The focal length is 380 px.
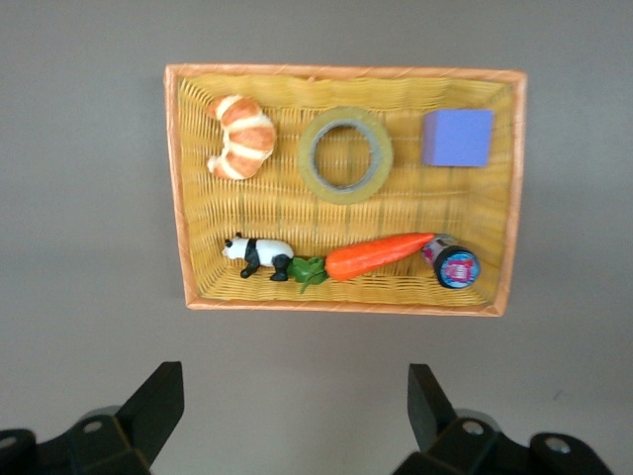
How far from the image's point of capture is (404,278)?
0.515m

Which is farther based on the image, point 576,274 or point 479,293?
point 576,274

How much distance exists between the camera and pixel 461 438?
101 mm

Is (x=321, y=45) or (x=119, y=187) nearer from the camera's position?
(x=321, y=45)

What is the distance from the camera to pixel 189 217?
1.521 feet

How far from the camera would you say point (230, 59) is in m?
0.471

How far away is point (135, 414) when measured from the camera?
11.5 centimetres

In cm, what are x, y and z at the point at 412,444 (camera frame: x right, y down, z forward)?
(14.2, 30.9, 58.0)

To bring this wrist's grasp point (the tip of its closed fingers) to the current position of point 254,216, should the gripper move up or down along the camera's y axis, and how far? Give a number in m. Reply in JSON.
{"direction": "up", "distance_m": 0.096}

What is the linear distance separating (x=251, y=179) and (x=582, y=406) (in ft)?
1.906

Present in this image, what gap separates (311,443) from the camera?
58.2 centimetres

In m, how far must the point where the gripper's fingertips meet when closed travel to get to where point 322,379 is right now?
0.419

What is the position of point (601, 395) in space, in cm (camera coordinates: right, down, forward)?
(41.5, 22.6, 55.9)

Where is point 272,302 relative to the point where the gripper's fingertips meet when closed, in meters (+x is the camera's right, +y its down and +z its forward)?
(-0.048, 0.012, 0.309)

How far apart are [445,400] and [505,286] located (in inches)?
15.31

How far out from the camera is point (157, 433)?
0.128m

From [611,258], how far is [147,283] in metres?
0.638

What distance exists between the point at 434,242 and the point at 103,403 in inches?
21.07

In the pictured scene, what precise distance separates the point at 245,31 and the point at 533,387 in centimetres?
62.8

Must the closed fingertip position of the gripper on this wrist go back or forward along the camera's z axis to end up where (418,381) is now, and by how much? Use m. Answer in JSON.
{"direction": "back", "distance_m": 0.031}

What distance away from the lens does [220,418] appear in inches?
22.63

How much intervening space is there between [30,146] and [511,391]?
74.7 centimetres

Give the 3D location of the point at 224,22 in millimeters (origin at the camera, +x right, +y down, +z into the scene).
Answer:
(-116, -267, 462)

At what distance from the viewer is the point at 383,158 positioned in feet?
1.449

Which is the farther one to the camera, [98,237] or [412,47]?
[98,237]
